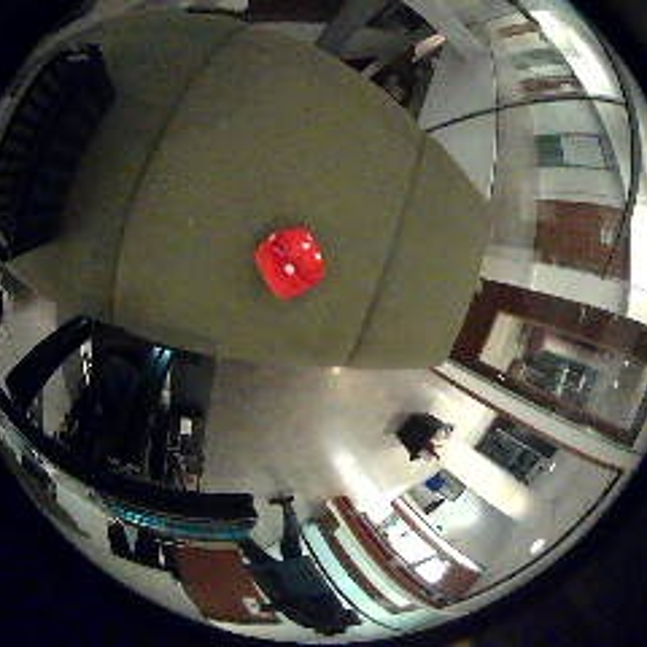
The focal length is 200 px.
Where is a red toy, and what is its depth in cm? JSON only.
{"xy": [289, 260], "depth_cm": 33.1}
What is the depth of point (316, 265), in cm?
33.6
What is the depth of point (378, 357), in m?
0.553
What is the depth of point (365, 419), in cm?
127.5
